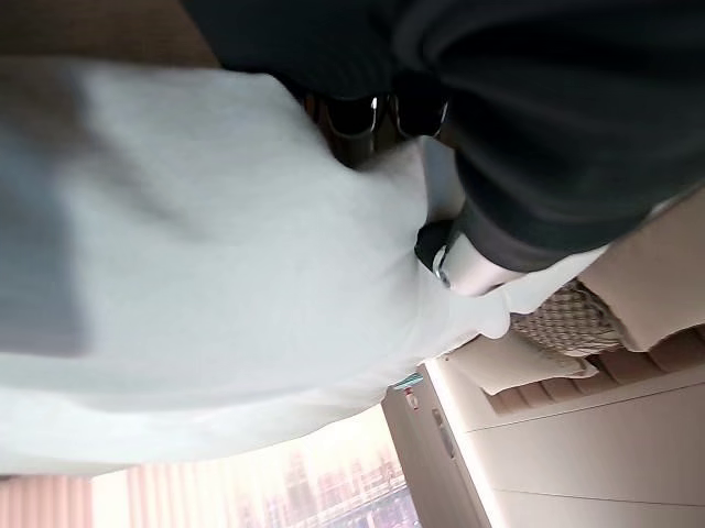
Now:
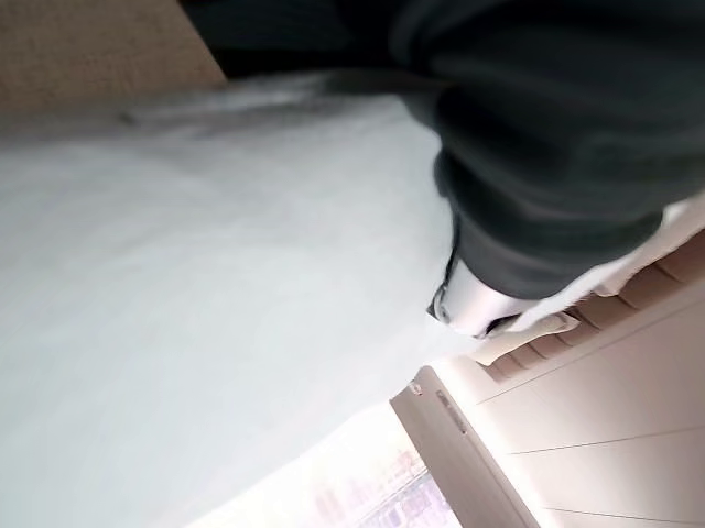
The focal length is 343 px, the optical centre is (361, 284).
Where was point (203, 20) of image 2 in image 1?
out of view
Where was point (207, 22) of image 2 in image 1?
out of view
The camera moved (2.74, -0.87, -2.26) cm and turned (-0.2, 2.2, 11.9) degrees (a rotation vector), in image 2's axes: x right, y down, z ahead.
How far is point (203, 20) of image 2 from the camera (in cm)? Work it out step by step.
Same point in image 1: out of view, so can't triangulate
Estimated depth ≈ 13.3 cm
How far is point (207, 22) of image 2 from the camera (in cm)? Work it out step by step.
Same point in image 1: out of view, so can't triangulate
Estimated depth ≈ 13.3 cm
